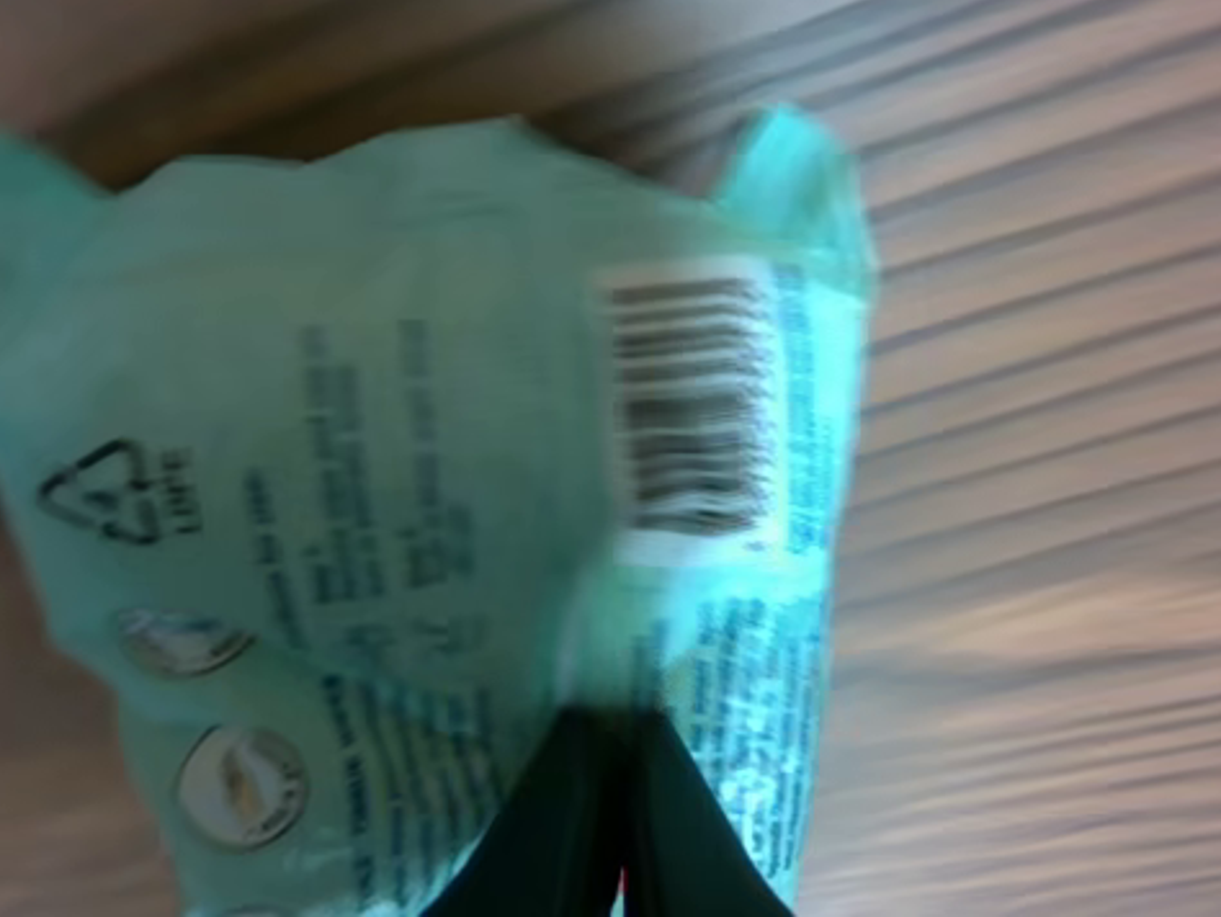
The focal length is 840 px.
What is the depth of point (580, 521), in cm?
8.1
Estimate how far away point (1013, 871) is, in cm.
12.9
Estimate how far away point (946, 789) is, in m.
0.12
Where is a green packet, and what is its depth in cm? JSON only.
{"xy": [403, 397], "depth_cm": 7.7}
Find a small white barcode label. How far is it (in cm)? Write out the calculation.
Pixel: (691, 310)
Edge pixels: (687, 263), (710, 561)
Size in the image = sqrt((710 - 687)**2 + (561 - 263)**2) = 299 px
Actual size ~ 2.9 cm
Distance = focal length * actual size / size in the image = 840 * 2.9 / 299 = 8.1 cm
